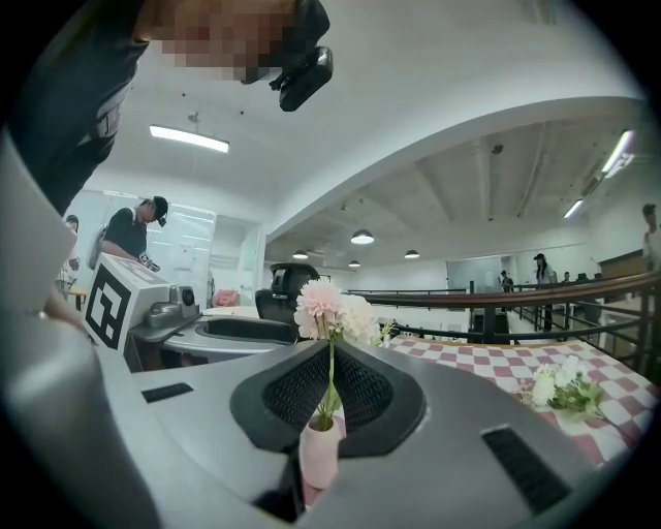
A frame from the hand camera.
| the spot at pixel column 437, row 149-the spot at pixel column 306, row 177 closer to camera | The spot at pixel column 437, row 149. |
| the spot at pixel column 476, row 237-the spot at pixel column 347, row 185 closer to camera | The spot at pixel column 347, row 185. |
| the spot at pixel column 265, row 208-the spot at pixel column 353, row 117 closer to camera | The spot at pixel column 353, row 117. |
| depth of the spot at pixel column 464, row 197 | 3.7 m. |
